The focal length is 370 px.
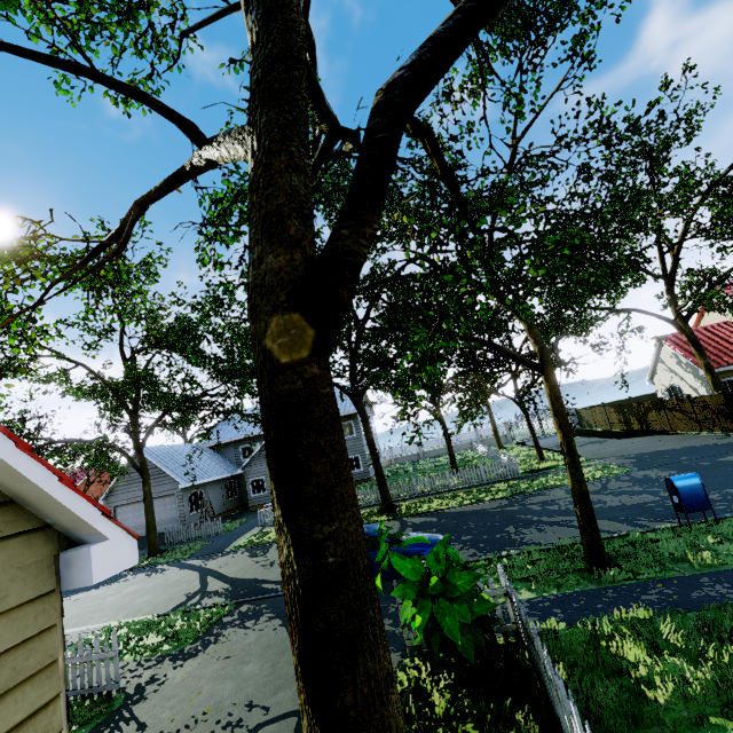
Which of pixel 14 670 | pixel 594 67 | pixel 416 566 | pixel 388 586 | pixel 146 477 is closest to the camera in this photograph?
pixel 14 670

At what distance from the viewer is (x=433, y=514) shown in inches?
663

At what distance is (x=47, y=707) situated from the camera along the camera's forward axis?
272 cm

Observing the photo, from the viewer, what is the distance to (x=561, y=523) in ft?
39.0

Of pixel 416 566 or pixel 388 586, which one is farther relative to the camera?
pixel 388 586

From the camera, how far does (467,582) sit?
4.76 metres

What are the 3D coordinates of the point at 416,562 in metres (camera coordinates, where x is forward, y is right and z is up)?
(5.21, 0.71, -2.79)

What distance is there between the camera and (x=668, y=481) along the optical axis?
966 cm

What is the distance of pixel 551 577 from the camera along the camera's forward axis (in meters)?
8.32

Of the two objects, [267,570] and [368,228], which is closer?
[368,228]

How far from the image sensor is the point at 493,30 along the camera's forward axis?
7.58m

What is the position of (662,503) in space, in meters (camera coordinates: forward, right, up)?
(11.72, 9.47, -4.38)

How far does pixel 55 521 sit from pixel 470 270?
4.76 metres

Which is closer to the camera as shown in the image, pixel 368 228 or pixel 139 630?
pixel 368 228

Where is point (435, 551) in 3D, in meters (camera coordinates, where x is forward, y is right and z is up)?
(5.00, 0.95, -2.53)

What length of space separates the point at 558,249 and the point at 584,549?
730cm

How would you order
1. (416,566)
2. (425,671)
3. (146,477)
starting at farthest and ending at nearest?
1. (146,477)
2. (425,671)
3. (416,566)

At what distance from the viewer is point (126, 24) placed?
5676 millimetres

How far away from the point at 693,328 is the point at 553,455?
1635cm

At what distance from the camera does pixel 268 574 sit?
43.8 ft

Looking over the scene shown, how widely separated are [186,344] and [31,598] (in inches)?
499

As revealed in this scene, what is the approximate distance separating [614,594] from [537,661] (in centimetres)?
344

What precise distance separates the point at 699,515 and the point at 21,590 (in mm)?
14111
